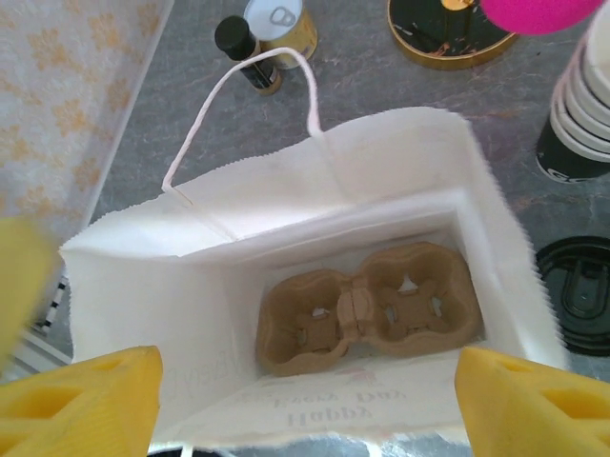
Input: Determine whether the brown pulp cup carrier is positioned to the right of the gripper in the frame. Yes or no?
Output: Yes.
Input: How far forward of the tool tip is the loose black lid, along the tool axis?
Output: About 17.7 cm.
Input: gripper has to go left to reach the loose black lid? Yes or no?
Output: No.
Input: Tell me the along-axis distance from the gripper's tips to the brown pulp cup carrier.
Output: About 20.8 cm.
